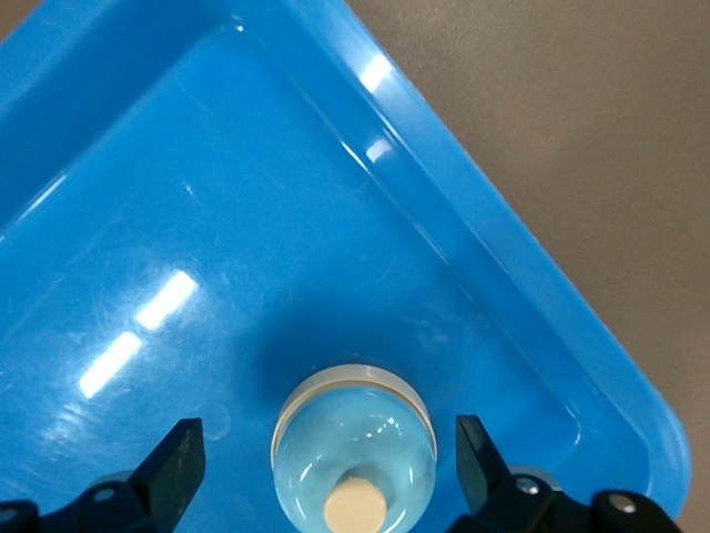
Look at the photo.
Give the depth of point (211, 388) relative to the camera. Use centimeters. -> 17.4 cm.
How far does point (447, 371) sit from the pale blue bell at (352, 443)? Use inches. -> 2.0 in.
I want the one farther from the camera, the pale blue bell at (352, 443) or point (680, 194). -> Point (680, 194).
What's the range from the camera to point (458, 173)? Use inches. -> 5.3 in.
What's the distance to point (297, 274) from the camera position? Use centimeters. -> 16.9 cm.
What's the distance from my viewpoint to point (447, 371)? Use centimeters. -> 17.4 cm.
